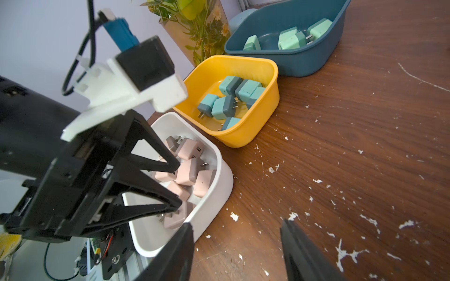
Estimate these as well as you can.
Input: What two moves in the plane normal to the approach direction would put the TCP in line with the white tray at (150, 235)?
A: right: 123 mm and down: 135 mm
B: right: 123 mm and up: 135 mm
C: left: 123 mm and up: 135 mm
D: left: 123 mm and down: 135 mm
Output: D
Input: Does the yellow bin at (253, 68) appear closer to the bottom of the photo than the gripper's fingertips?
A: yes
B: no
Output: B
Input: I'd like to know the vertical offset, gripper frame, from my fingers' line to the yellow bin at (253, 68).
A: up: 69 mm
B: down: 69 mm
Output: A
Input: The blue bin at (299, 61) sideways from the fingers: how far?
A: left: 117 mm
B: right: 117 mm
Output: B
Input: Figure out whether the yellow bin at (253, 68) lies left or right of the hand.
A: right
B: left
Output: A
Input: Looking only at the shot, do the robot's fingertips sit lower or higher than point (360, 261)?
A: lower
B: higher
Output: B
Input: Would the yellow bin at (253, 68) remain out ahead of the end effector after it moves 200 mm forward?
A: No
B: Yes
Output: B
